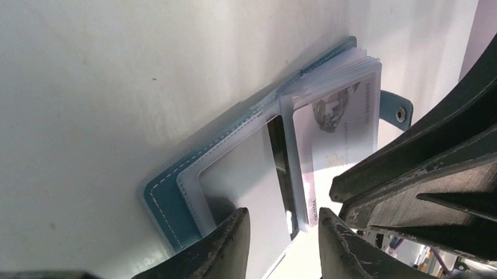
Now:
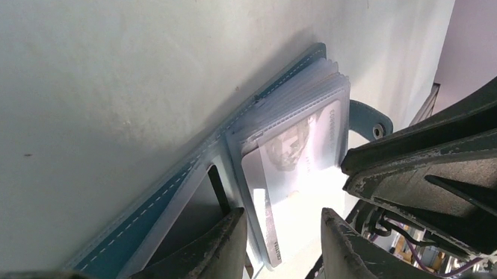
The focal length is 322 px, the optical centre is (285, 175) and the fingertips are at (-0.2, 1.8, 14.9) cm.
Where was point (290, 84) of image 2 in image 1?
[328, 63]
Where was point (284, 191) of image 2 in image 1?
[324, 151]
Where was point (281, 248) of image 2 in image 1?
[317, 205]
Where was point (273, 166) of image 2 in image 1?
[317, 125]
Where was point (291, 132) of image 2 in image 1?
[333, 96]
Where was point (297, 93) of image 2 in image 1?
[335, 70]
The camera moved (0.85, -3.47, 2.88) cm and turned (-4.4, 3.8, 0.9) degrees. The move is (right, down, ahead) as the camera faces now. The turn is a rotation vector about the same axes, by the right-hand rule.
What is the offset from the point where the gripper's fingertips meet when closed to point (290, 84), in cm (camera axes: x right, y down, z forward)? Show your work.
Match in image 1: (328, 63)
Lens distortion: small
Corrected for the turn = (328, 63) rotated by (4.4, -3.8, -0.9) degrees = (305, 35)
Shift in y = 35 - 84 = -49 px
Pixels from centre = 35 - 175 = -140 px
Depth = (focal length * move down - pixels from centre * move ahead) / shift = (322 * (-3.47) - (-140) * 2.88) / (-49) = (-1117.34 - (-403.2)) / (-49) = -714.14 / (-49) = 14.6 cm
Right of the camera = (x - centre x) * depth / focal length = (290 - 285) * 14.6 / 322 = 0.2 cm
Down from the camera = (y - centre y) * depth / focal length = (84 - 175) * 14.6 / 322 = -4.1 cm
Offset = (right, down, depth) - fingertips = (0.2, -4.1, 14.6) - (-0.2, 1.8, 14.9) = (0.4, -5.9, -0.3) cm
If I closed now, would that point be between the fingertips? no
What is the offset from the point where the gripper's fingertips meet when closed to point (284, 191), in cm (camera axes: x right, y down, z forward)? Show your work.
Match in image 1: (324, 151)
Lens distortion: small
Corrected for the turn = (324, 151) rotated by (4.4, -3.8, -0.9) degrees = (302, 126)
Shift in y = 126 - 191 = -65 px
Pixels from centre = 126 - 175 = -49 px
Depth = (focal length * move down - pixels from centre * move ahead) / shift = (322 * (-3.47) - (-49) * 2.88) / (-65) = (-1117.34 - (-141.12)) / (-65) = -976.22 / (-65) = 15.0 cm
Right of the camera = (x - centre x) * depth / focal length = (284 - 285) * 15.0 / 322 = 0.0 cm
Down from the camera = (y - centre y) * depth / focal length = (191 - 175) * 15.0 / 322 = 0.7 cm
Offset = (right, down, depth) - fingertips = (0.0, 0.7, 15.0) - (-0.2, 1.8, 14.9) = (0.2, -1.1, 0.1) cm
If I closed now, would that point be between the fingertips? maybe
